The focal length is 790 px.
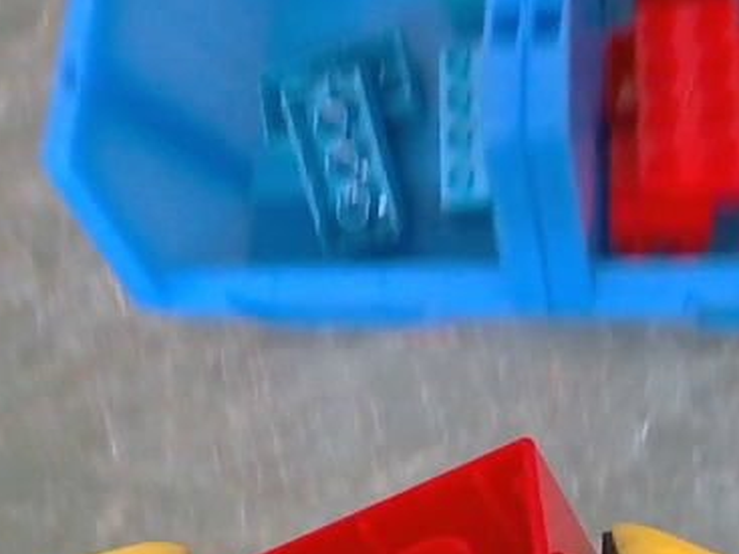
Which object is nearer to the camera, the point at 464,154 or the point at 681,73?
the point at 681,73

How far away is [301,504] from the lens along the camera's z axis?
1.029 ft

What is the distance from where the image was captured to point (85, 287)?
375 mm

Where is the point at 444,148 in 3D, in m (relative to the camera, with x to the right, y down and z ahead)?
(0.029, -0.049, 0.300)

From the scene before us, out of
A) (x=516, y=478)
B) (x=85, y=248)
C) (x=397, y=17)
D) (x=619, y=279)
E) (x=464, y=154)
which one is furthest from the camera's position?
(x=85, y=248)

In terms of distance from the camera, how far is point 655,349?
279 mm

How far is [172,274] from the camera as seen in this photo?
0.292 metres

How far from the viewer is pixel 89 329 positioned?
0.369 m

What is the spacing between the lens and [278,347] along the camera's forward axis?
13.08 inches

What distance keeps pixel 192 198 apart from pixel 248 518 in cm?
13.1

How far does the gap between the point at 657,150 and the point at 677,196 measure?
0.016 m

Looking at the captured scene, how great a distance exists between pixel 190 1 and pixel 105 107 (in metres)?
0.070

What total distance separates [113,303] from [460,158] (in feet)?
0.581

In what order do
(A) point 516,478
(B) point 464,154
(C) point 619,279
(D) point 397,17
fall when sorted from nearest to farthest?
1. (A) point 516,478
2. (C) point 619,279
3. (B) point 464,154
4. (D) point 397,17

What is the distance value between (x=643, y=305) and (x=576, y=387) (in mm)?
63

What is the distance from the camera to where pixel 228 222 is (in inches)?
13.06

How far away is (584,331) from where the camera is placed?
28.9cm

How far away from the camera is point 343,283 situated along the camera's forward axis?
10.44 inches

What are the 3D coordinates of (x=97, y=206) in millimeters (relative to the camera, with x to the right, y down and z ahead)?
(-89, -23, 261)

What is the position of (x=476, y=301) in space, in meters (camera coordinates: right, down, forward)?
(0.034, 0.008, 0.249)

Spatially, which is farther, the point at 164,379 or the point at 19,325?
the point at 19,325

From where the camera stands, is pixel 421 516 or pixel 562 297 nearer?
pixel 421 516

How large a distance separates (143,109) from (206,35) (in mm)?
54
